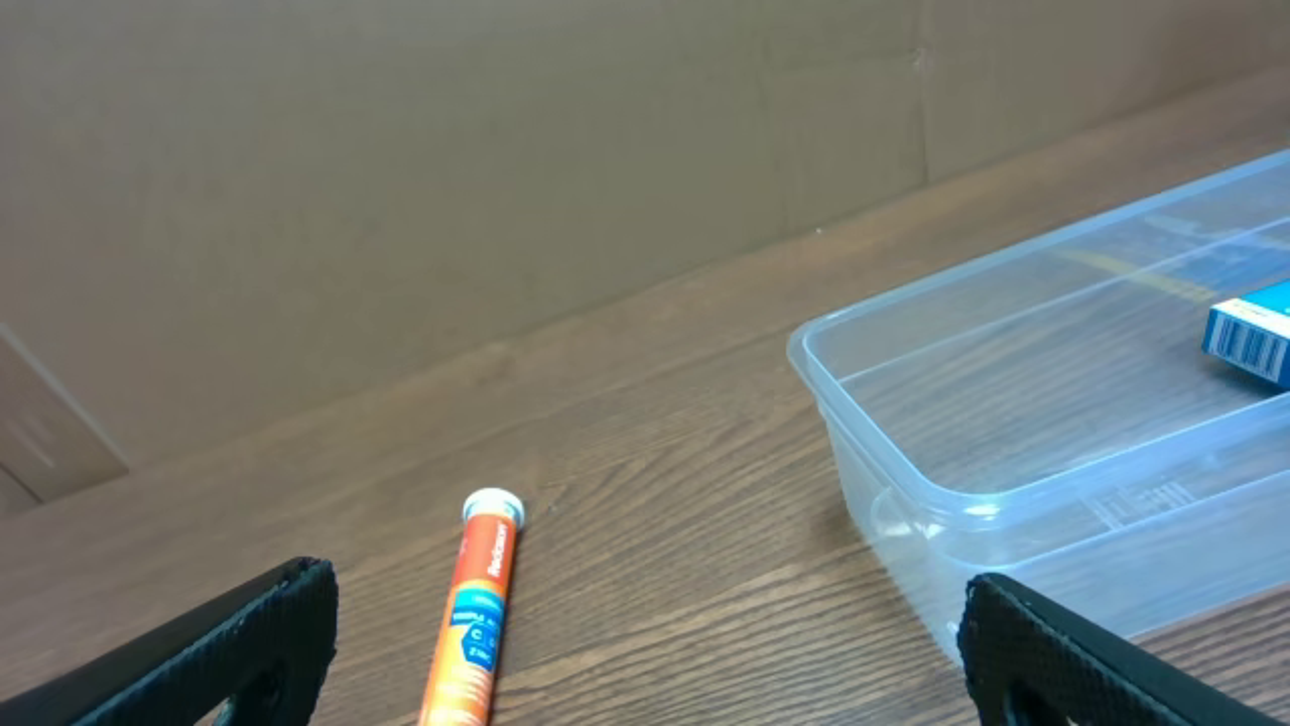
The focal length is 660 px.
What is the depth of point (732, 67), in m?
0.553
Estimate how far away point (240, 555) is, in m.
0.444
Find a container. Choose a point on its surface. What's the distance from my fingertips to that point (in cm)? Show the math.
Where the fingertips would meet: at (641, 597), depth ≈ 9.5 cm
Container: at (1063, 450), depth ≈ 31.3 cm
Ahead = object depth - fingertip depth = 31.3 - 9.5 = 21.8 cm
Right of the fingertips ≈ 20.1 cm
Down from the fingertips ≈ 0.7 cm
Straight-line distance = √(ahead² + right² + down²) = √(21.8² + 20.1² + 0.7²) = 29.7 cm
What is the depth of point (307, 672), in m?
0.088
